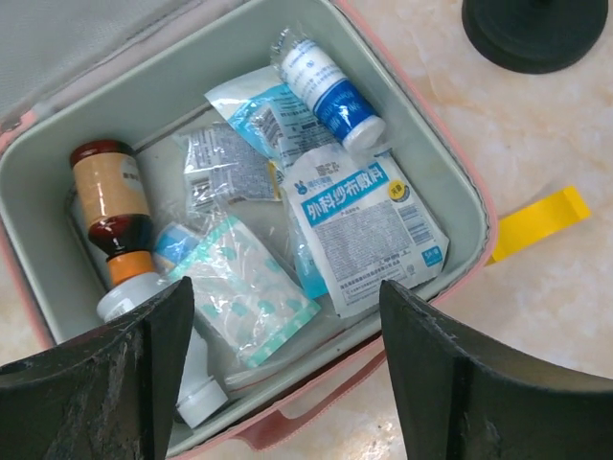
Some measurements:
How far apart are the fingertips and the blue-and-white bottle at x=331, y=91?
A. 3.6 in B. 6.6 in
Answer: B. 6.6 in
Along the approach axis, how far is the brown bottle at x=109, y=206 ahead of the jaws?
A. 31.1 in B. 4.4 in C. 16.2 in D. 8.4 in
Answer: B. 4.4 in
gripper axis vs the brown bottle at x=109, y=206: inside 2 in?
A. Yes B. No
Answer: B. No
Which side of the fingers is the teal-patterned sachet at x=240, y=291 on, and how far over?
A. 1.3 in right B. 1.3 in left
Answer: B. 1.3 in left
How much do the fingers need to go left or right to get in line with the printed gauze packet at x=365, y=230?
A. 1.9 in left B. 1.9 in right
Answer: B. 1.9 in right
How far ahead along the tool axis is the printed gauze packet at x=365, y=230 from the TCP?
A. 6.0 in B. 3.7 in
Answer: B. 3.7 in
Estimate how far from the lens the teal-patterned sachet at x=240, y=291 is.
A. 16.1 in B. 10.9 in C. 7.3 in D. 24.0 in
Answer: B. 10.9 in
